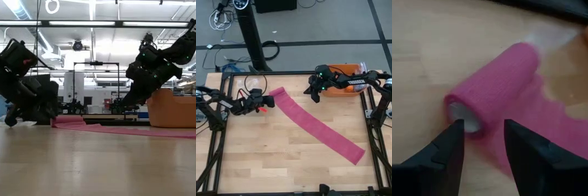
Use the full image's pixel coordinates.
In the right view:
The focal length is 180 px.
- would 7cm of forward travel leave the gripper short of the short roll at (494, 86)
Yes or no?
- no
